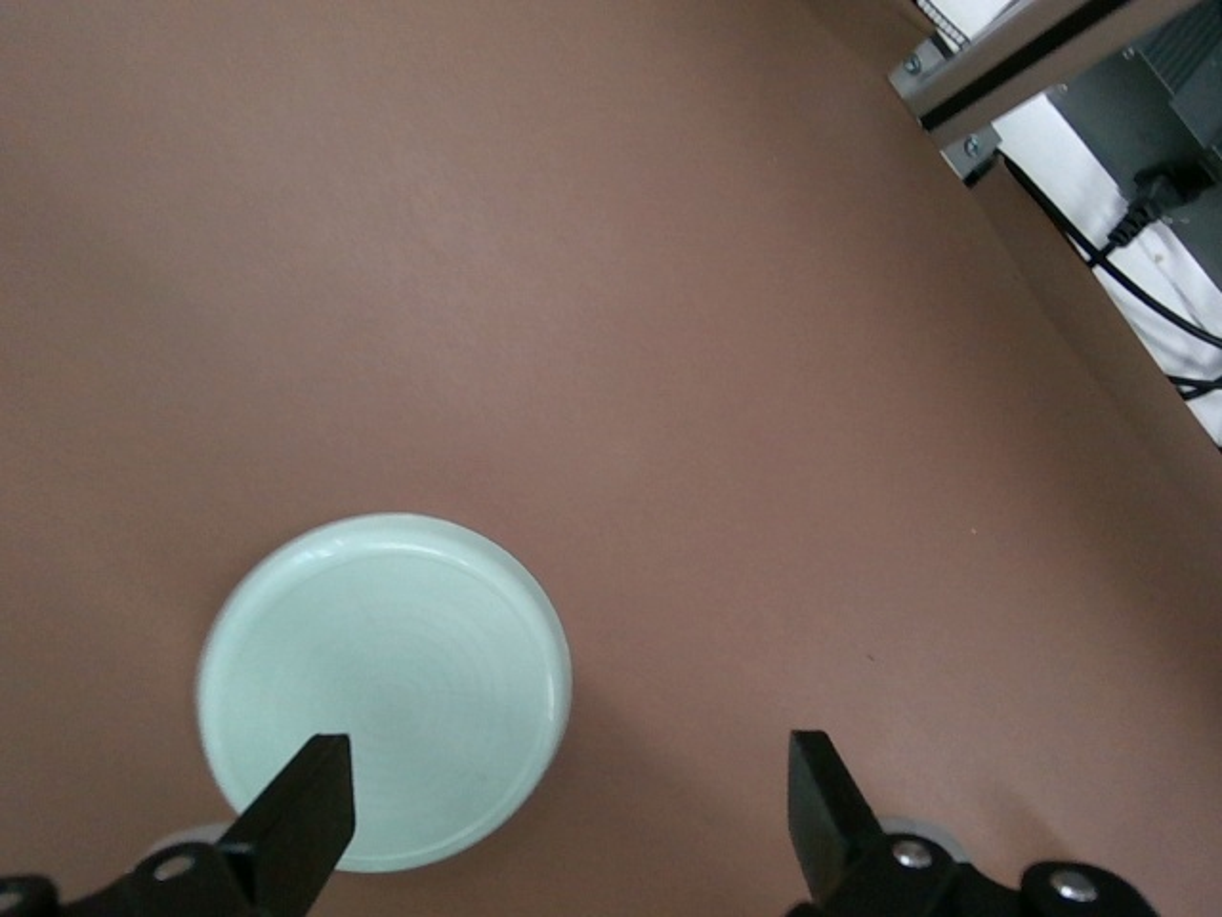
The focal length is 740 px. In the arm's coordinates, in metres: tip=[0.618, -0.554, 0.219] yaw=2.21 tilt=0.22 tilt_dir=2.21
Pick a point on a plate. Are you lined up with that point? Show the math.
Plate: at (396, 631)
Spot straight below the gripper: (500, 550)
Error right in the image: about -0.055 m
Error up in the image: about -0.037 m
Image right, in the arm's axes = (cos(yaw), sin(yaw)) = (cos(2.21), sin(2.21)) = (-0.597, 0.803)
Image up, in the arm's axes = (-sin(yaw), cos(yaw)) = (-0.803, -0.597)
Move = error right * image right + error up * image up = -0.055 * (-0.597, 0.803) + (-0.037) * (-0.803, -0.597) = (0.063, -0.022) m
Target = tip + move = (0.618, -0.554) + (0.063, -0.022) = (0.681, -0.576) m
Length of the move = sqrt(0.063^2 + (-0.022)^2) = 0.067 m
Lined up (within 0.02 m)? 0.067 >= 0.02, so no
